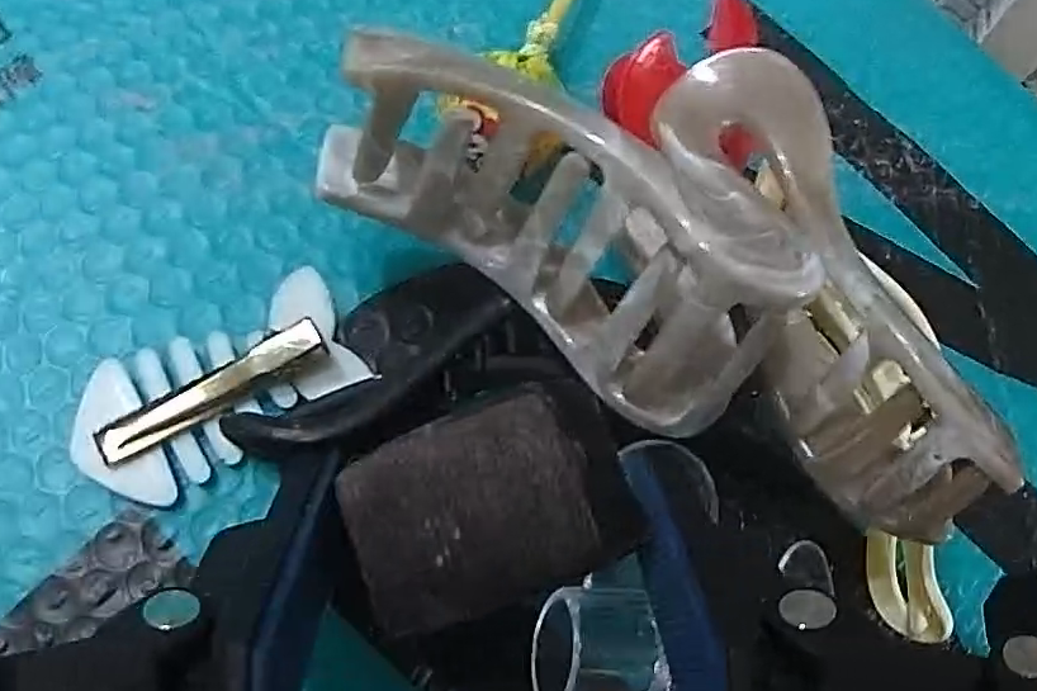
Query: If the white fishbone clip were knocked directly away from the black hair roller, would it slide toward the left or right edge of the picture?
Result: left
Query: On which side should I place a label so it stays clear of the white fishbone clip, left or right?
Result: right
